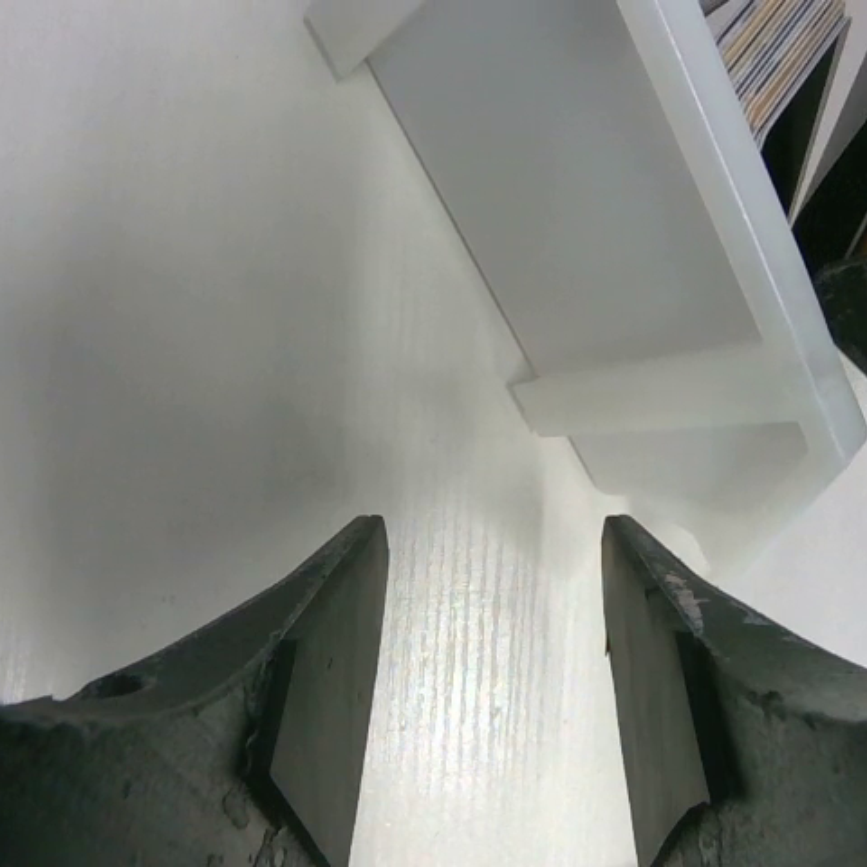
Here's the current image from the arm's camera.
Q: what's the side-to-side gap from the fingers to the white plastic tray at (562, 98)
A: 1.3 centimeters right.
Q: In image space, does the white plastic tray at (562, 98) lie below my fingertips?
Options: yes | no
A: no
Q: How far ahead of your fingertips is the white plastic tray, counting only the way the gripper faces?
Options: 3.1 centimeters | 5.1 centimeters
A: 5.1 centimeters
